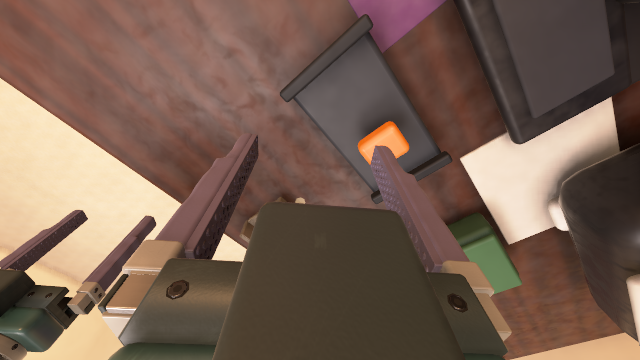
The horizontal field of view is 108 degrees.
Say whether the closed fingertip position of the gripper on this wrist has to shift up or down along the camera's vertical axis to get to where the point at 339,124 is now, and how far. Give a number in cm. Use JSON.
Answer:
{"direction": "up", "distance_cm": 5.6}

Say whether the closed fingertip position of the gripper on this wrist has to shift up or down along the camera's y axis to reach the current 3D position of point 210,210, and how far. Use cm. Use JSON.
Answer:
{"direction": "down", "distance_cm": 3.3}

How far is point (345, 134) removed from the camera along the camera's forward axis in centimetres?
33.4

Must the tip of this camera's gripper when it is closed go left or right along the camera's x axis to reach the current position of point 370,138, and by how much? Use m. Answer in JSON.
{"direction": "right", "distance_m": 0.066}

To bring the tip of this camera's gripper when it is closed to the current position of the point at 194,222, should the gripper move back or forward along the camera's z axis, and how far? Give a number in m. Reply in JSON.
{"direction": "back", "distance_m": 0.082}

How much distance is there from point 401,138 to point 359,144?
0.170ft

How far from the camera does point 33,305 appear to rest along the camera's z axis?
0.664ft

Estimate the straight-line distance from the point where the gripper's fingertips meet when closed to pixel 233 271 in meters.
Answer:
0.118

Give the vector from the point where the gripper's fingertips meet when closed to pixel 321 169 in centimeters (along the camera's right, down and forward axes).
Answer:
(0.5, 0.3, 23.7)

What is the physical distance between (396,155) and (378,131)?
39mm

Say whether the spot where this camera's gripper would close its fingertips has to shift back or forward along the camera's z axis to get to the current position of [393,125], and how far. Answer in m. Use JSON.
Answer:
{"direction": "forward", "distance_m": 0.119}

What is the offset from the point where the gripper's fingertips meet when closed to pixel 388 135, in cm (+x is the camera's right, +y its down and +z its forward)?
(8.6, -3.3, 12.0)

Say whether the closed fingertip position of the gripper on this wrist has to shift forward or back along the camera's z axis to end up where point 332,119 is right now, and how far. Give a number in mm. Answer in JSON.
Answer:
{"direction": "forward", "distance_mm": 155}

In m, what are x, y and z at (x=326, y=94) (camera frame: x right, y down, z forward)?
(0.008, -0.110, 0.304)

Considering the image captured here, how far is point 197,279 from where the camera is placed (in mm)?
57

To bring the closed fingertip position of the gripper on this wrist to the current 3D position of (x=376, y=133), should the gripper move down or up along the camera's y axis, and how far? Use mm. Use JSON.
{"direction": "up", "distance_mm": 37}

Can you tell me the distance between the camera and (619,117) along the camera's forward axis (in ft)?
1.139

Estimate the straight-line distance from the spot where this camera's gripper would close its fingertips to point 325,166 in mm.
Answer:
234

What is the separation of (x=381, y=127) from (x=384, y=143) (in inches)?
0.84

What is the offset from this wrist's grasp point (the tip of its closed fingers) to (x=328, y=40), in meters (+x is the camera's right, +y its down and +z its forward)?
(0.013, -0.156, 0.133)
